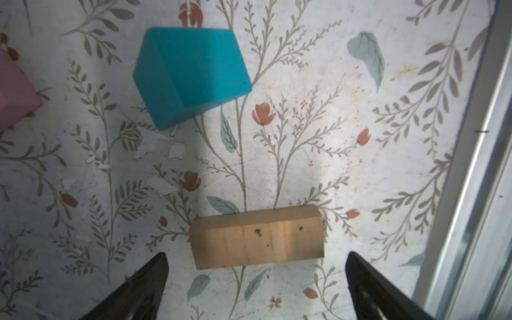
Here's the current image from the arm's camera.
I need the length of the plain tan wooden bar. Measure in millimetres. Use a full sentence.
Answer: Based on the photo, the length of the plain tan wooden bar is estimated at 74 millimetres.
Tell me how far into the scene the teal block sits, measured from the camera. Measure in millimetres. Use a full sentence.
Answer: The camera sees the teal block at a depth of 73 millimetres.
